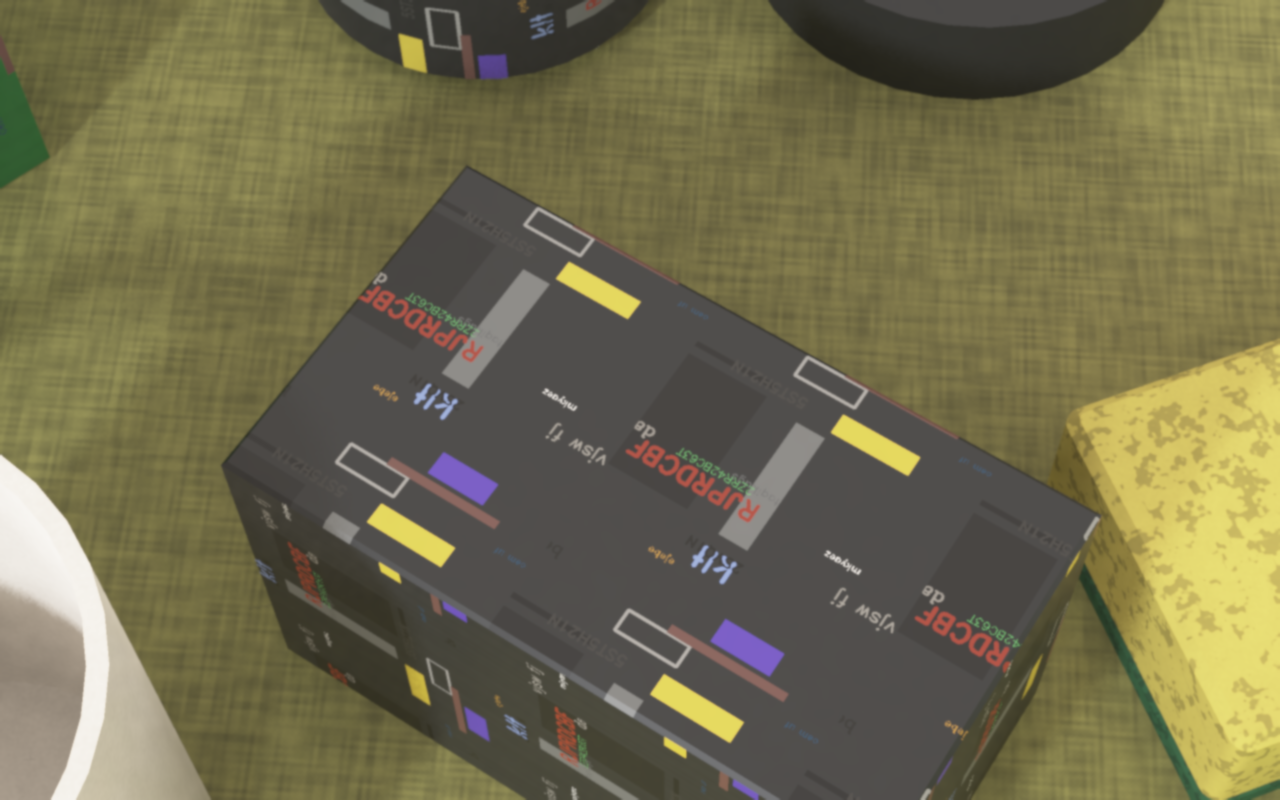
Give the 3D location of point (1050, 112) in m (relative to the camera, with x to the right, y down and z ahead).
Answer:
(0.083, -0.058, 0.482)

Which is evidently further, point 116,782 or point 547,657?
point 547,657

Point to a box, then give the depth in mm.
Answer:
(642, 534), 356 mm

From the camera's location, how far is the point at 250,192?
0.474m

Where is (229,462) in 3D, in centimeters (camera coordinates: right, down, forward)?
(-6.2, 0.9, 36.2)

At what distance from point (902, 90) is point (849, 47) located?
0.014 meters

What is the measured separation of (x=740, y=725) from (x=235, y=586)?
0.420ft

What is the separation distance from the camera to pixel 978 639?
13.68 inches

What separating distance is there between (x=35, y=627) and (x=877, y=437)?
14.2 centimetres

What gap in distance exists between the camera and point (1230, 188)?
0.472 meters

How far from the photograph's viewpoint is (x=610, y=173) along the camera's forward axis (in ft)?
1.560

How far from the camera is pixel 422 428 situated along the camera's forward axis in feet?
1.196

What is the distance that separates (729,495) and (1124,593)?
89mm

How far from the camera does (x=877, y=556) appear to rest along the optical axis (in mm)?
354

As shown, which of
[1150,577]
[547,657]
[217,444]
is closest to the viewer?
[547,657]

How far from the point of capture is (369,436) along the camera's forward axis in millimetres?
364

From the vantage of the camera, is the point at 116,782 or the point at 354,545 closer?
the point at 116,782

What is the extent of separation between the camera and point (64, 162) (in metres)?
0.478
